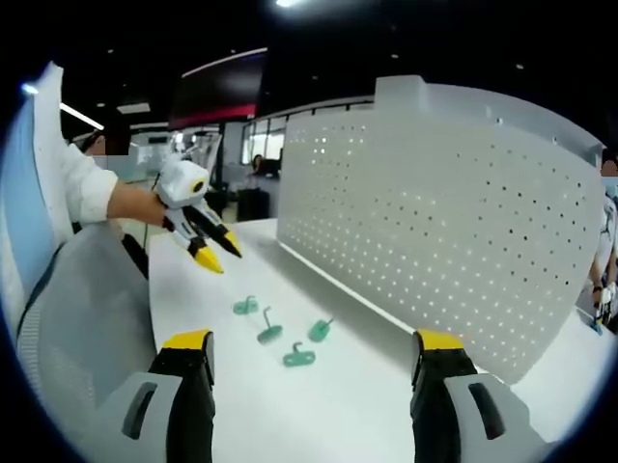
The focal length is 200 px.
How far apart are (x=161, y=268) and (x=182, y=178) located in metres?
0.276

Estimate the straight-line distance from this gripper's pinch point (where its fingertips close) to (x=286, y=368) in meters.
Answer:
0.168

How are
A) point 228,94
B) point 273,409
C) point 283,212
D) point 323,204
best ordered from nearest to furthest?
point 273,409
point 323,204
point 283,212
point 228,94

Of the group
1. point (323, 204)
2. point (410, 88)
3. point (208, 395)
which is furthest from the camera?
point (410, 88)

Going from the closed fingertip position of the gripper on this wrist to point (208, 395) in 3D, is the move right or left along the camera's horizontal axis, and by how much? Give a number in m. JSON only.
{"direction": "left", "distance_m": 0.058}

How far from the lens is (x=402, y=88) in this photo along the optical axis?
210.8 centimetres

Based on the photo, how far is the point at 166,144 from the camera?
13.061ft

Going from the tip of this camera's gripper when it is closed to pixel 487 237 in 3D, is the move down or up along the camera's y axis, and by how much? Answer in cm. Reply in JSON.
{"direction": "up", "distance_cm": 5.7}

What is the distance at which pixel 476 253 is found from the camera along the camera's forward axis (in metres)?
0.219

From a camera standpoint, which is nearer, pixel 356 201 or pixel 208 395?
pixel 208 395

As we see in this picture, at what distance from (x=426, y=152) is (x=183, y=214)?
15.44 inches

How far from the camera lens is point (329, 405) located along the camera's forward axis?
0.610ft

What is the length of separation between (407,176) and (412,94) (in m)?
2.863

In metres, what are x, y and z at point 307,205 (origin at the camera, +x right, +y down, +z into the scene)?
(-0.012, -0.080, 0.489)

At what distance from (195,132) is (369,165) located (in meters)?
5.560

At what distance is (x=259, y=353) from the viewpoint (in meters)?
0.252

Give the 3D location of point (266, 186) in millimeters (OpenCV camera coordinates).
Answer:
(-650, -734, 2743)

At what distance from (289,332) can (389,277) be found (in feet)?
0.646

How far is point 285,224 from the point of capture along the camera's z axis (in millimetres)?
578

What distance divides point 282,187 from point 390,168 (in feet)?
1.096

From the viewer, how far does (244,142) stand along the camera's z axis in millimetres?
4501

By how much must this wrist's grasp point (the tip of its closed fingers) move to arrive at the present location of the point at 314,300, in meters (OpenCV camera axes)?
(-0.008, 0.065, 0.263)

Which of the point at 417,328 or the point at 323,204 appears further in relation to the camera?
the point at 323,204

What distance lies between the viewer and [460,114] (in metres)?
1.710

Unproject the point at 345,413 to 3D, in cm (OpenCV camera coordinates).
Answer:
(3.9, 20.8, 17.5)

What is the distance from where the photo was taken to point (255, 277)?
1.439ft

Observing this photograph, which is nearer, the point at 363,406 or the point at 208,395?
the point at 208,395
